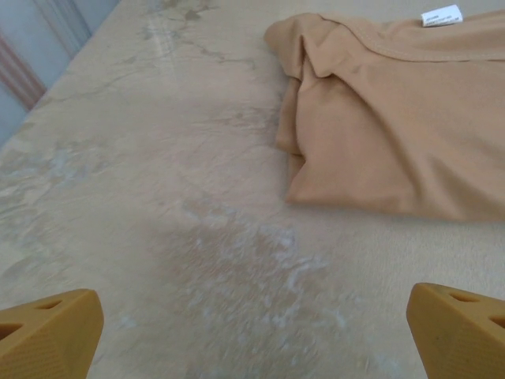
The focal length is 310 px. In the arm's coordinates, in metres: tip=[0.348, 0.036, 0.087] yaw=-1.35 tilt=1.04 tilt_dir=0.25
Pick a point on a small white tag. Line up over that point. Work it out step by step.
Small white tag: at (450, 15)
Going straight down, the gripper lands at: (258, 334)
Offset right in the picture ≈ 0.144 m
Offset up in the picture ≈ 0.206 m
Picture right, in the arm's axes = (cos(yaw), sin(yaw)) = (cos(-1.35), sin(-1.35)) = (0.219, -0.976)
Picture up, in the arm's axes = (-sin(yaw), cos(yaw)) = (0.976, 0.219)
Move = offset right · picture right + offset up · picture up = 0.144 · (0.219, -0.976) + 0.206 · (0.976, 0.219) = (0.233, -0.095) m
Target = tip + move = (0.348, 0.036) + (0.233, -0.095) = (0.581, -0.059) m
Distance to move = √(0.233² + (-0.095)²) = 0.252 m
Already lined up (within 0.02 m)? 0.252 ≥ 0.02, so no
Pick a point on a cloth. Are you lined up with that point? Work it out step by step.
Cloth: at (391, 124)
Going straight down, the gripper lands at: (258, 334)
Offset right in the picture ≈ 0.077 m
Offset up in the picture ≈ 0.103 m
Picture right, in the arm's axes = (cos(yaw), sin(yaw)) = (cos(-1.35), sin(-1.35)) = (0.219, -0.976)
Picture up, in the arm's axes = (-sin(yaw), cos(yaw)) = (0.976, 0.219)
Move = offset right · picture right + offset up · picture up = 0.077 · (0.219, -0.976) + 0.103 · (0.976, 0.219) = (0.117, -0.053) m
Target = tip + move = (0.348, 0.036) + (0.117, -0.053) = (0.465, -0.017) m
Distance to move = √(0.117² + (-0.053)²) = 0.128 m
Lined up (within 0.02 m)? 0.128 ≥ 0.02, so no
